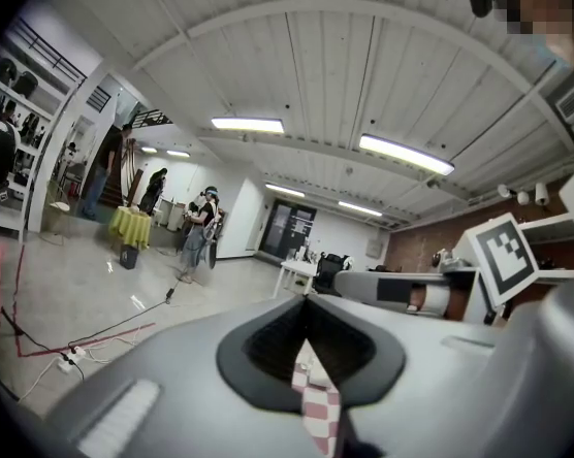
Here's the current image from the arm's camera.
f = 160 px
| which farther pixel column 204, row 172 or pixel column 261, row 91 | Pixel column 204, row 172 |
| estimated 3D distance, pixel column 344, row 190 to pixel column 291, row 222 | 1.94 metres |
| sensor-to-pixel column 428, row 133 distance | 1.25 metres |
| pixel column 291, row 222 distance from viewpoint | 4.99 metres |
